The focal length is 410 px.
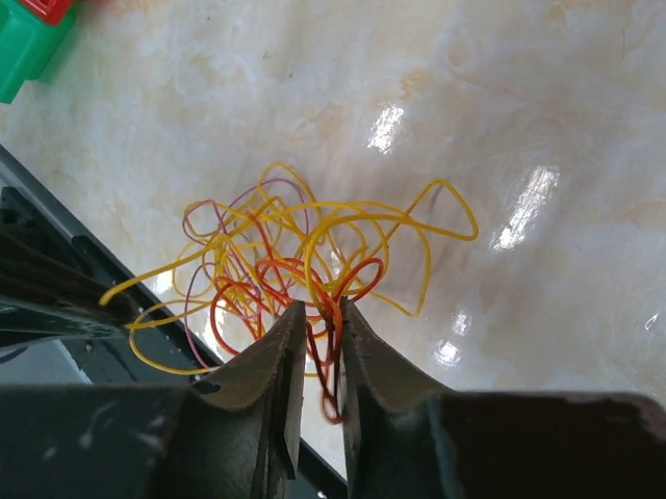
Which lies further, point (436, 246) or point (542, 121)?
point (436, 246)

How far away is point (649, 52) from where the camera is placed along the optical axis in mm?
138

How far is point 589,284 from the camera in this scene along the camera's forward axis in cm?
15.5

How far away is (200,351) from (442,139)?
22.5 cm

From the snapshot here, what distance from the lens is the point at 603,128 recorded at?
0.483 ft

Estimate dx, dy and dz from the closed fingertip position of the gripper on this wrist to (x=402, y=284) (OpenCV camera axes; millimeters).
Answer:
(38, -5, 51)

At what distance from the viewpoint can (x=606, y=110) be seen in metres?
0.146

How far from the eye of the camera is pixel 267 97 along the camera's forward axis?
9.30 inches

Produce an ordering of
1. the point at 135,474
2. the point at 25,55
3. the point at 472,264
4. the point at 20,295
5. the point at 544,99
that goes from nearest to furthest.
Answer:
the point at 135,474, the point at 20,295, the point at 544,99, the point at 472,264, the point at 25,55

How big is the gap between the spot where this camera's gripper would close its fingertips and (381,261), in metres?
0.060

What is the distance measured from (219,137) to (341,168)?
0.320 feet

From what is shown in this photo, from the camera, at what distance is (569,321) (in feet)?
0.526

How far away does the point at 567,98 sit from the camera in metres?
0.152

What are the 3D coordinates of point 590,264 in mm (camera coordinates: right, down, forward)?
(98, 4, 154)

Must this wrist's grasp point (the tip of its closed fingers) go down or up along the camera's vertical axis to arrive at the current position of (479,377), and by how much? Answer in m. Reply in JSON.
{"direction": "down", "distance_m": 0.036}

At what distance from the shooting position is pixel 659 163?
0.139 metres

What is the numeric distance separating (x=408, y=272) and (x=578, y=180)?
8.1 cm

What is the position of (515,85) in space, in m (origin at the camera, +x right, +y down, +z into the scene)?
(0.073, -0.067, 0.162)

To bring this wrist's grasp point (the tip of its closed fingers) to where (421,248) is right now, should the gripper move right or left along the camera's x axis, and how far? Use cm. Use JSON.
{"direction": "right", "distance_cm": 4.6}

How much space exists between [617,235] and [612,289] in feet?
0.067

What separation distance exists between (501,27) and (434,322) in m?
0.129

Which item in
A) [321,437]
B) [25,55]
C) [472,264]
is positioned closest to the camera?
[472,264]

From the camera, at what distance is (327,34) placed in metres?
0.209

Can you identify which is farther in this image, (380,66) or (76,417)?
(380,66)

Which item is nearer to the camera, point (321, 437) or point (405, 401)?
point (405, 401)

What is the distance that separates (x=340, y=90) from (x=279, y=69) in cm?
4.5

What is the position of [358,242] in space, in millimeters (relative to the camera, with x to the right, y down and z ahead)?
(13, -5, 211)
